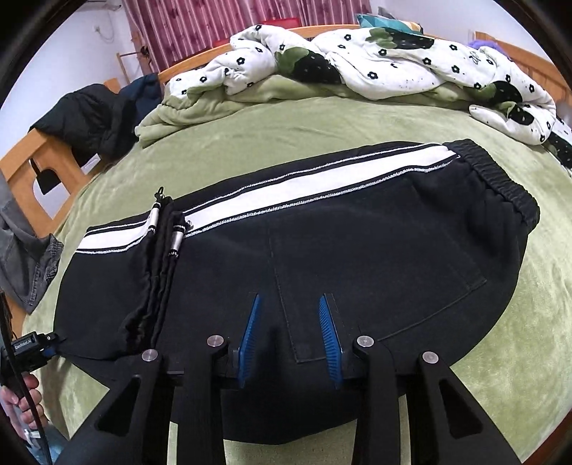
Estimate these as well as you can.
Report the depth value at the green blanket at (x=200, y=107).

I'd say 552 mm.

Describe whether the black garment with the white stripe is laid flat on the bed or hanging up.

laid flat, partly folded

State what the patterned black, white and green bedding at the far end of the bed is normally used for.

keeping warm in bed

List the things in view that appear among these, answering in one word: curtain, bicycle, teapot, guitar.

curtain

